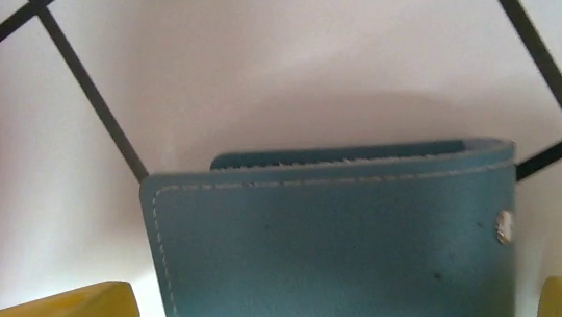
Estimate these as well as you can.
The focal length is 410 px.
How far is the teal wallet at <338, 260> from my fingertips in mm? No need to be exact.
About 16 mm from the teal wallet at <338, 260>.

